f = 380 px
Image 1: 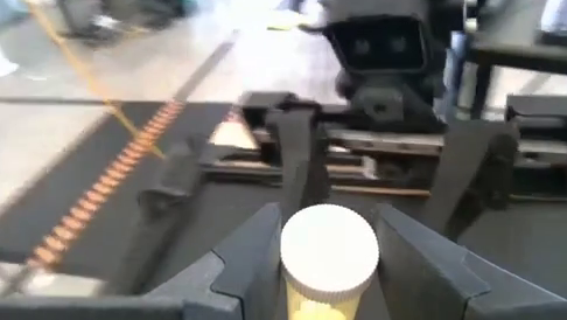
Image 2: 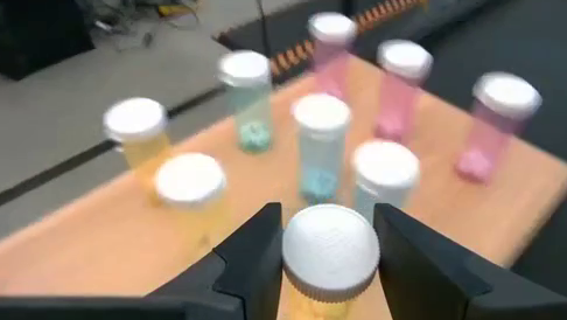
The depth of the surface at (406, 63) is 0.21 metres.
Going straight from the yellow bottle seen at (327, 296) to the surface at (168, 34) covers 2.31 metres.
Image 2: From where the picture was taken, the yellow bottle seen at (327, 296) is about 0.09 metres away.
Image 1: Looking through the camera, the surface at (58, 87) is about 3.11 metres away.
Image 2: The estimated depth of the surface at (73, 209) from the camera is 0.22 metres.
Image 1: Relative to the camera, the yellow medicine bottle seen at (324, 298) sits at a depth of 0.09 metres.
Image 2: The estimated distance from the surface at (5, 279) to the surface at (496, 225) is 0.26 metres.
